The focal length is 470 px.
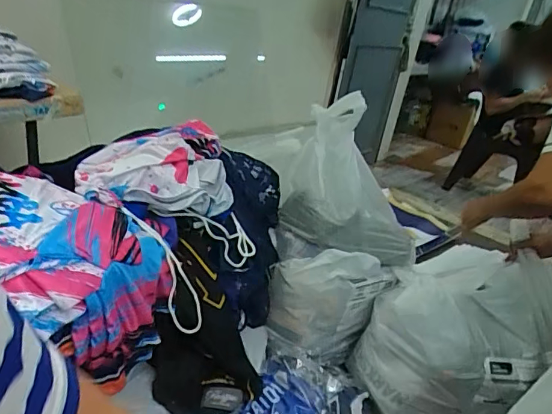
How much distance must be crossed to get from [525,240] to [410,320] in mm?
362

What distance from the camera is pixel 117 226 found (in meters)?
0.873

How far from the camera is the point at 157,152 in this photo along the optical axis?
1.023 metres

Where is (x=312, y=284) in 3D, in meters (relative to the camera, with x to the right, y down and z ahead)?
(0.093, 0.201, 1.222)

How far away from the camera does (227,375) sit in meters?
1.053

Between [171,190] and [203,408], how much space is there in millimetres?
482

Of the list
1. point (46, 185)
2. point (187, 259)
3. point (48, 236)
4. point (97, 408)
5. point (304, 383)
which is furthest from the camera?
point (304, 383)

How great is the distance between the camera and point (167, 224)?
3.362ft

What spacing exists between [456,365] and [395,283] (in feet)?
0.912

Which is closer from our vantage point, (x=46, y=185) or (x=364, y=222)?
(x=46, y=185)

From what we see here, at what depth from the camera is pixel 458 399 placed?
1.198 meters

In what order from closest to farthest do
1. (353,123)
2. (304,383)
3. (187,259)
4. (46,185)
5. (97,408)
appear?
(97,408) → (46,185) → (187,259) → (304,383) → (353,123)

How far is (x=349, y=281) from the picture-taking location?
49.22 inches

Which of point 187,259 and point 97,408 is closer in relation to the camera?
point 97,408

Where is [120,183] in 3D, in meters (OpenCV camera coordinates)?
(-0.330, -0.050, 0.976)

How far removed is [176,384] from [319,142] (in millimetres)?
662

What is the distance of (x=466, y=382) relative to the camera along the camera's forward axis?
1177 millimetres

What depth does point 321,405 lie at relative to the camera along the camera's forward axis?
1133 millimetres

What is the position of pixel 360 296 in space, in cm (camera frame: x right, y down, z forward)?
(22.9, 24.3, 130.2)

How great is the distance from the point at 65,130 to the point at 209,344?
2.033 ft

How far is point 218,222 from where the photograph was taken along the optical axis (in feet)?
3.565

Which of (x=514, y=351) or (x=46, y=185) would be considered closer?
(x=46, y=185)

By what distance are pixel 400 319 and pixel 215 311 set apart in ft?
1.603
